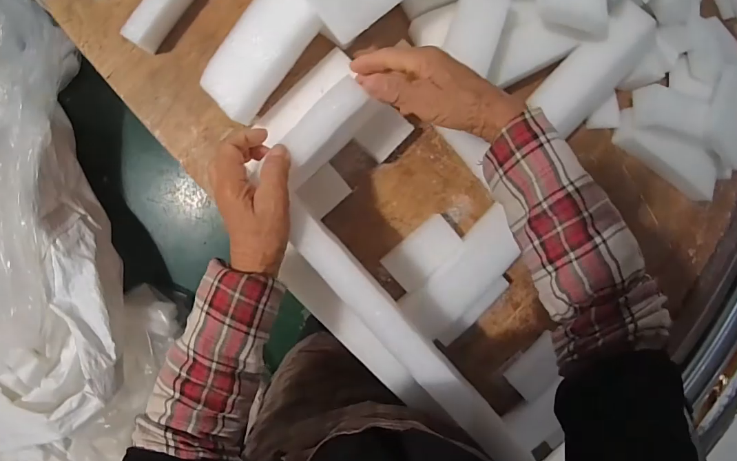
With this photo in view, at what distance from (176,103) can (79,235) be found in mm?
664

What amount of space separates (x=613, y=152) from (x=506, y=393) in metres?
0.343

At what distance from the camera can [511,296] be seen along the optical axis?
504 millimetres

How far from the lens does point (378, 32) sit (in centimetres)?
46.3

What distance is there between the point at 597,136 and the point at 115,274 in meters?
1.066

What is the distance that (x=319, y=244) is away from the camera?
0.358 meters

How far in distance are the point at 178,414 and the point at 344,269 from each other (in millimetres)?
185

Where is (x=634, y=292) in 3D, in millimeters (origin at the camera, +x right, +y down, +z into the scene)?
(191, 45, 256)

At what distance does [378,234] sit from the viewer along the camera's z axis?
0.480 m

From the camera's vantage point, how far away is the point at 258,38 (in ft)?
1.224

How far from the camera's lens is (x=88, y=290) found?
0.845 metres

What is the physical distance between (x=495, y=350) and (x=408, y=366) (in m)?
0.186

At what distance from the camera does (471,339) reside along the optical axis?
0.503m

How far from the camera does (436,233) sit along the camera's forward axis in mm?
466

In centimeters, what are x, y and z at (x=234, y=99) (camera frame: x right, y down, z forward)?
(-12.8, -12.8, 38.7)

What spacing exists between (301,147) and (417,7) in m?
0.240

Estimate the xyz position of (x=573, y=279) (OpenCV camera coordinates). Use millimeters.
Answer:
(148, 37, 280)

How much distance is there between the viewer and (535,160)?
0.286m
